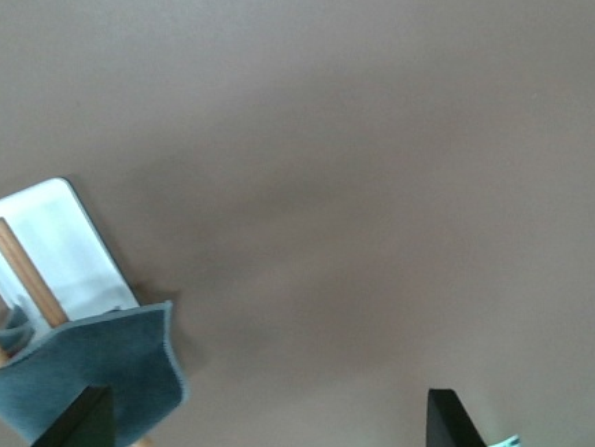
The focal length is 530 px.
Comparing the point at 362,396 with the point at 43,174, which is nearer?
the point at 43,174

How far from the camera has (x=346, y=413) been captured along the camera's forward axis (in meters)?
0.634

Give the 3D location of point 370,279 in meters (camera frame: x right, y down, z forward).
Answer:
(0.079, 0.059, 0.572)

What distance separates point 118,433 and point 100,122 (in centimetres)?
27.1

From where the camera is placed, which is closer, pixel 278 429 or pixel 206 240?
pixel 206 240

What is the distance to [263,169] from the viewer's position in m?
0.510

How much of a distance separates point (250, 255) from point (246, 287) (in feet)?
0.117

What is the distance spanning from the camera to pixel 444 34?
0.489 meters

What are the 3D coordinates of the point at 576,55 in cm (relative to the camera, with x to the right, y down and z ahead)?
(27.9, -16.8, 51.6)

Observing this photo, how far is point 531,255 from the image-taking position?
59.3 cm

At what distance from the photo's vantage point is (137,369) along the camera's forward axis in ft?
1.539

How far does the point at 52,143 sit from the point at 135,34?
12.2cm

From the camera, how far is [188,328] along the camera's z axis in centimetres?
56.0

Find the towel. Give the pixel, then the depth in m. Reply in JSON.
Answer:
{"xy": [70, 377], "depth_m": 0.430}

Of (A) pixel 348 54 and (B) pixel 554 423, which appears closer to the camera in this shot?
(A) pixel 348 54

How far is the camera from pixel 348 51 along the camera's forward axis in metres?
0.482

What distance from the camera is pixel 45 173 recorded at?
0.481 metres

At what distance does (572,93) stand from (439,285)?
0.244 meters
